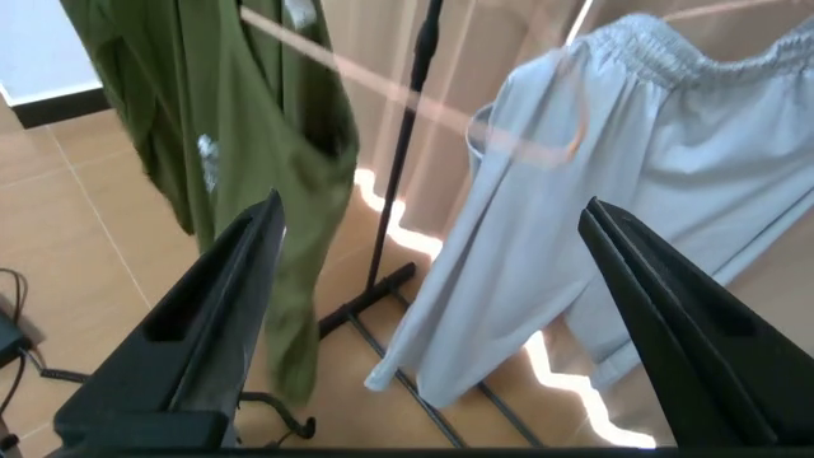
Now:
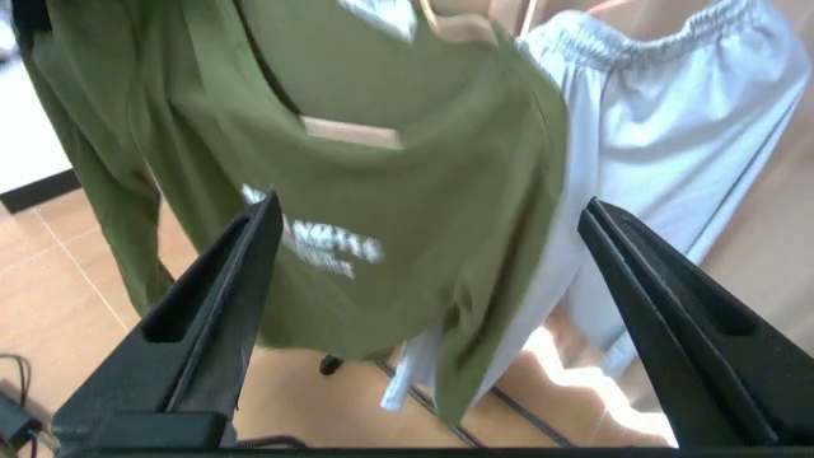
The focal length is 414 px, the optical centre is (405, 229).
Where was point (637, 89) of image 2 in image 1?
[698, 112]
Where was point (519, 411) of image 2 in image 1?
[500, 408]
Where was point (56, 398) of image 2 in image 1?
[49, 320]
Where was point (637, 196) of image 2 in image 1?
[669, 221]
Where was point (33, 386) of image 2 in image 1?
[28, 304]
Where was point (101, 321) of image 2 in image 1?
[101, 251]
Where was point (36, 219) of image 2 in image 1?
[49, 138]
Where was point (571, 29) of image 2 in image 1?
[641, 37]
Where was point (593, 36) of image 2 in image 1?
[664, 48]
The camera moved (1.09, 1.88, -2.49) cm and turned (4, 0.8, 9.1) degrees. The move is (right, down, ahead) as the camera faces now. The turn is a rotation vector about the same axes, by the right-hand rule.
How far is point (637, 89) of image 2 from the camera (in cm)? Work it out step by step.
Match in image 1: (698, 112)
Lens distortion: small
Without the rotation = (698, 112) rotated by (-4, -0.8, -9.1) degrees = (664, 101)
Disparity in x = 664 − 637 = 27 px
Pixels from centre = 664 − 405 = 259 px
Depth = (focal length × move right − pixels from centre × move ahead) / disparity = (414 × 1.09 − 259 × (-2.49)) / 27 = (451.26 − (-644.91)) / 27 = 1096.17 / 27 = 40.6 cm
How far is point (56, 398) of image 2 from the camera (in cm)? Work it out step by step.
Match in image 1: (49, 320)
Lens distortion: small
Without the rotation = (49, 320) rotated by (-4, -0.8, -9.1) degrees = (52, 410)
Disparity in y = 410 − 398 = 12 px
Pixels from centre = 410 − 229 = 181 px
Depth = (focal length × move down − pixels from centre × move ahead) / disparity = (414 × 1.88 − 181 × (-2.49)) / 12 = (778.32 − (-450.69)) / 12 = 1229.01 / 12 = 102.4 cm
